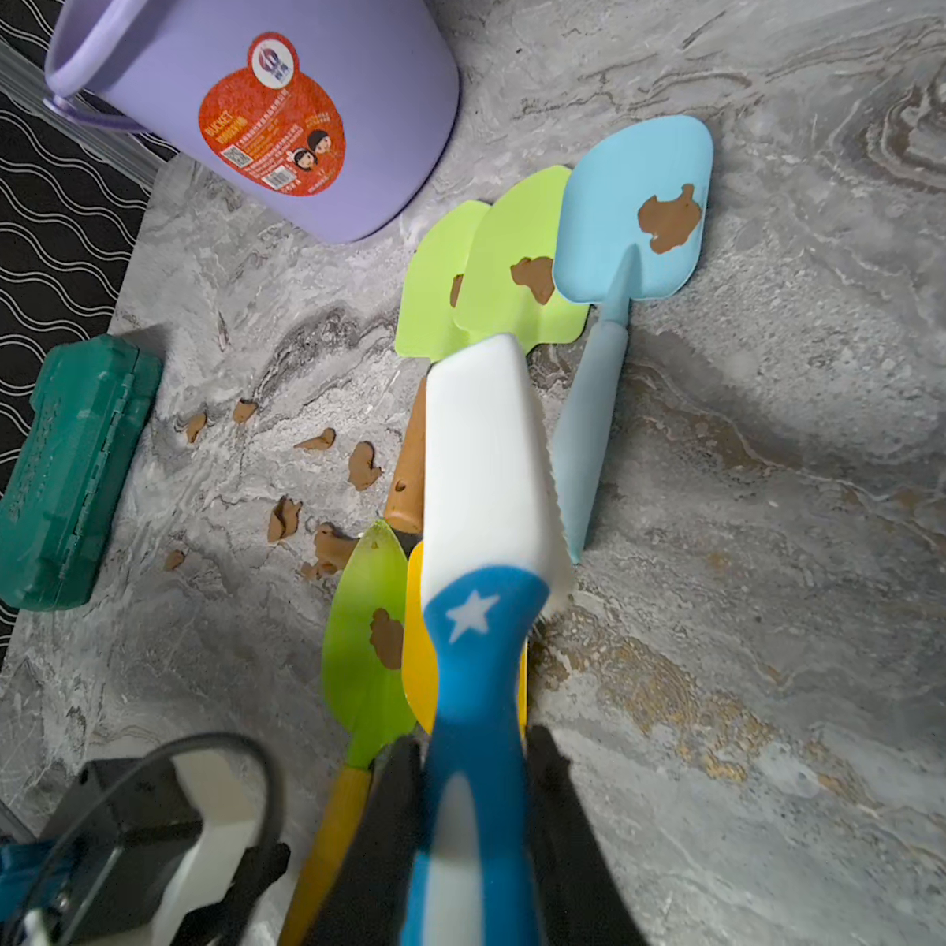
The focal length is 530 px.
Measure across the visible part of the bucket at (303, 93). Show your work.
Physical span ≈ 22.9 cm
Edges: (77, 121), (452, 121)
Apparent span = 452 - 77 = 375 px
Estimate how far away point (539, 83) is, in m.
0.332
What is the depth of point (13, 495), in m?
0.532
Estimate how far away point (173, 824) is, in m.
0.147
